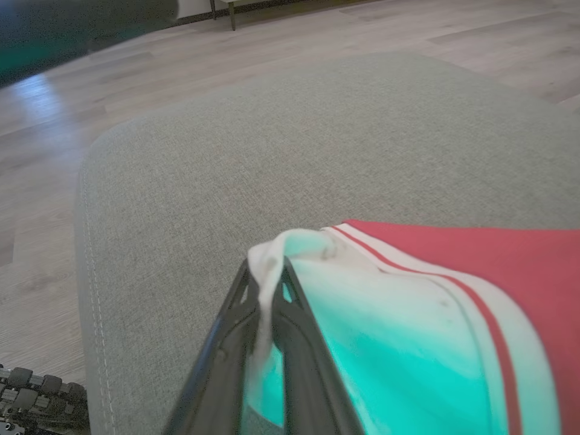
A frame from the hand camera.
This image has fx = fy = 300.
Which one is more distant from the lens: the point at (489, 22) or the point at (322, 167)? It would be the point at (489, 22).
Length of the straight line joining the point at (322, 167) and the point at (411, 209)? My estimate is 7.2 cm.
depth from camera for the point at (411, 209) Around 19.5 cm.
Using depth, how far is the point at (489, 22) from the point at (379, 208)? 222.2 cm or so.
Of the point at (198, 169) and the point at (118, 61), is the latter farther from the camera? Yes.
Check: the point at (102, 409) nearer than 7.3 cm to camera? No.
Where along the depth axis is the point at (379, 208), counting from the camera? Depth: 19.8 cm.
